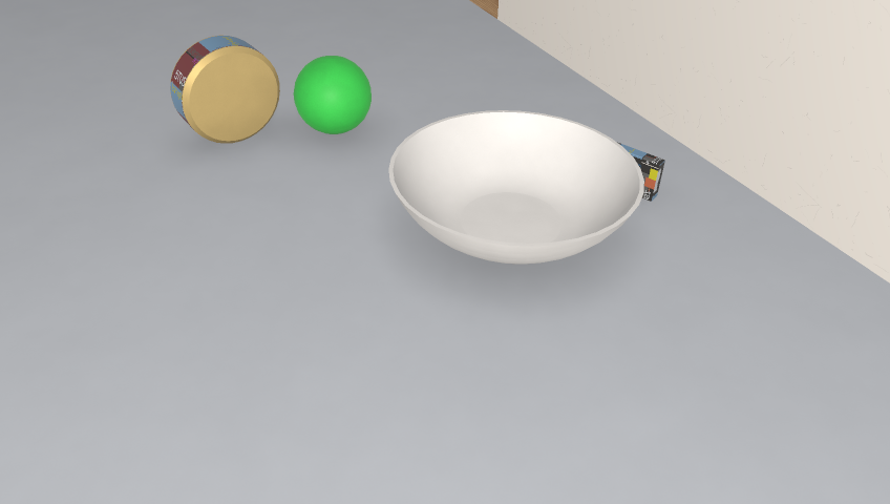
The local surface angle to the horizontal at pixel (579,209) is 32 degrees.
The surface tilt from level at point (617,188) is 55 degrees.
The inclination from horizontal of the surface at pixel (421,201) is 44 degrees.
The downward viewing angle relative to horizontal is 38 degrees.
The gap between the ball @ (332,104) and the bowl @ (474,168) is 8.1 cm.
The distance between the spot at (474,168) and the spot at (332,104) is 13.1 cm.
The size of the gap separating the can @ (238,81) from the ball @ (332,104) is 1.2 cm.
